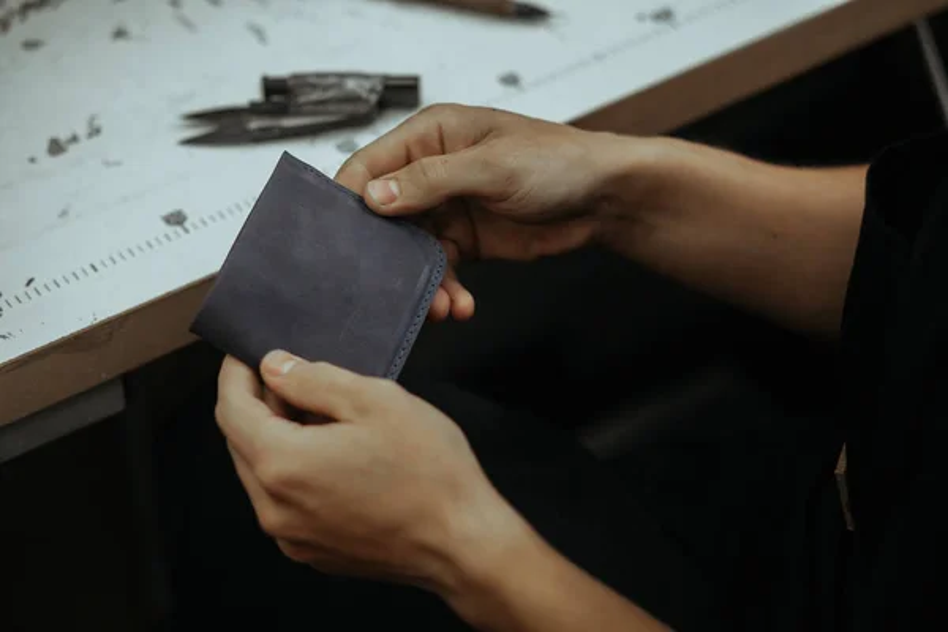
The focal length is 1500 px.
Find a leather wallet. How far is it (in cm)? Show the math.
Pixel: (321, 280)
Edge pixels: (220, 274), (438, 283)
Span in pixels = √((438 - 220)² + (283 - 274)²) = 218 px
Actual span ≈ 10.3 cm
Depth = focal length · actual span / span in pixels = 1500 · 10.3 / 218 = 70.9 cm
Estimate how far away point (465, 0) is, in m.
0.89
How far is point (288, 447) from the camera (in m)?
0.65
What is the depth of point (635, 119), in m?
0.85
